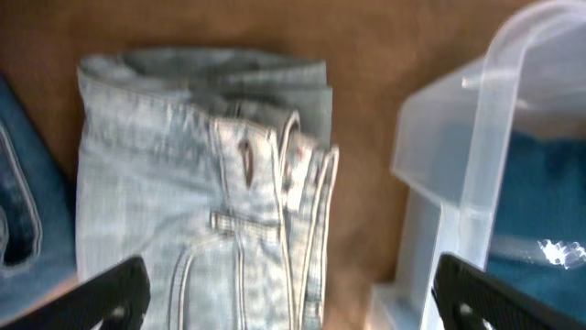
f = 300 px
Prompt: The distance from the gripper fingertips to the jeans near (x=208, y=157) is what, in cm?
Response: 12.8 centimetres

